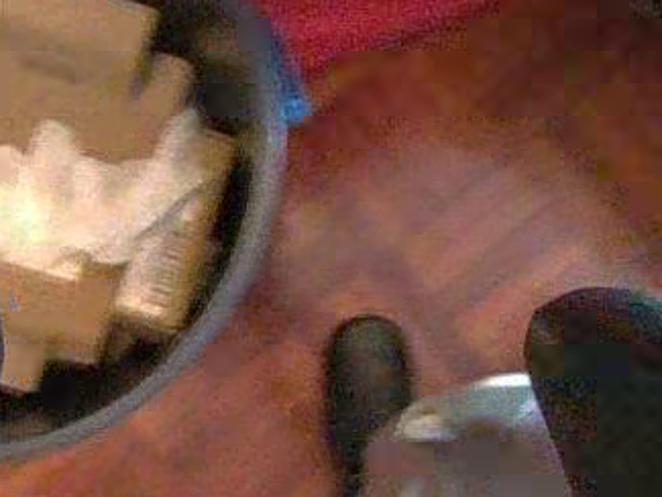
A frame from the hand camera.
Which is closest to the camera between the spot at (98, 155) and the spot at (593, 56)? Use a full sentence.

Of the spot at (593, 56) and the spot at (98, 155), the one nearer the lens is the spot at (98, 155).

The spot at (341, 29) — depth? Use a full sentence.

The spot at (341, 29) lies at roughly 55.6 cm from the camera.

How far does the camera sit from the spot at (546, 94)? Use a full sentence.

Relative to the camera, the spot at (546, 94) sits at a depth of 69.0 cm.

